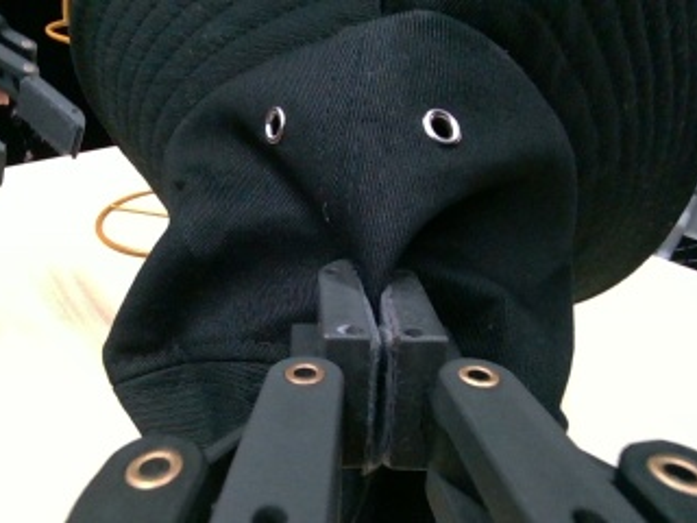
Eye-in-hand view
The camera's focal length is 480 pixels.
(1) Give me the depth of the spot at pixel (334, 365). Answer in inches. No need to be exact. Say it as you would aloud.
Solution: Three inches
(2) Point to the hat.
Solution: (367, 164)
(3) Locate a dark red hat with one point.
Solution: Not in the image
